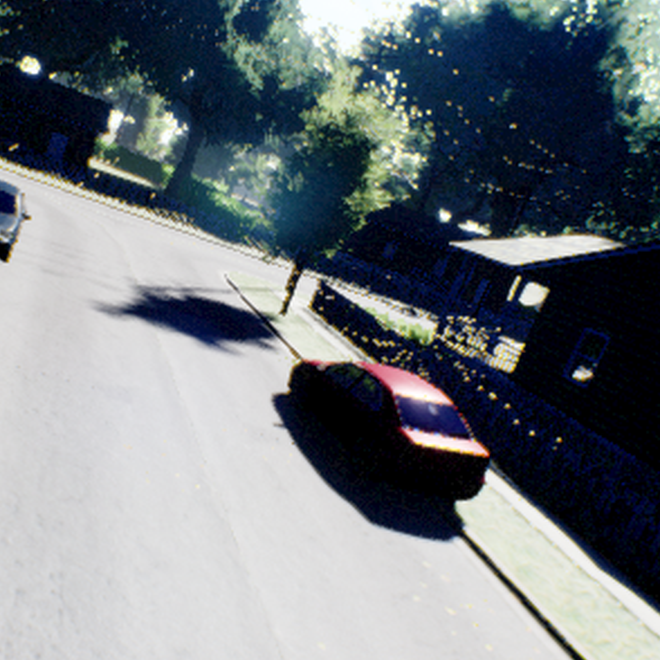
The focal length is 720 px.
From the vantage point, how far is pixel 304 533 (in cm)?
967

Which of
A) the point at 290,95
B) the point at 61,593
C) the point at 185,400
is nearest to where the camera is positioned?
the point at 61,593

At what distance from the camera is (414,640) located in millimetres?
8341

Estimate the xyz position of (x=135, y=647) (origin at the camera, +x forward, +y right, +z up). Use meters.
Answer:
(6.10, -1.70, -2.71)

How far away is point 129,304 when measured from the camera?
58.6 ft

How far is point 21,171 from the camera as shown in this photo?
36346 mm

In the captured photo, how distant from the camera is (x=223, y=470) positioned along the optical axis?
10.5m

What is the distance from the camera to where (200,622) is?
6851mm

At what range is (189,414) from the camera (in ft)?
39.6

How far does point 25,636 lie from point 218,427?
652 cm

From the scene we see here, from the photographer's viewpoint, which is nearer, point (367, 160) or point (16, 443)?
point (16, 443)

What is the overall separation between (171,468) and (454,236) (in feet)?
186

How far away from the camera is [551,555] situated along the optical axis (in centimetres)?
1271

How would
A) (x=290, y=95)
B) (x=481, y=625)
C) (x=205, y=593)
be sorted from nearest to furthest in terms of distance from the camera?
(x=205, y=593)
(x=481, y=625)
(x=290, y=95)

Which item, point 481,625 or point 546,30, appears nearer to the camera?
point 481,625

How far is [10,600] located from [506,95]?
3220 inches

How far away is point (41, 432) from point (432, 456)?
243 inches

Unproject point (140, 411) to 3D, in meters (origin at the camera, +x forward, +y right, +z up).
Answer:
(11.22, -3.08, -1.30)

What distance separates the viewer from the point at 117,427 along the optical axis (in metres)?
10.3

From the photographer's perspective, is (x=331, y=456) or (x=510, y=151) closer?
(x=331, y=456)

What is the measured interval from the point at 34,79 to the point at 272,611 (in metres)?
54.1

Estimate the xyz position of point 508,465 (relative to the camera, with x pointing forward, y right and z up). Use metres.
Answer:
(17.88, 3.97, -3.12)

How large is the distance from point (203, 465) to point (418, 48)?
72995mm
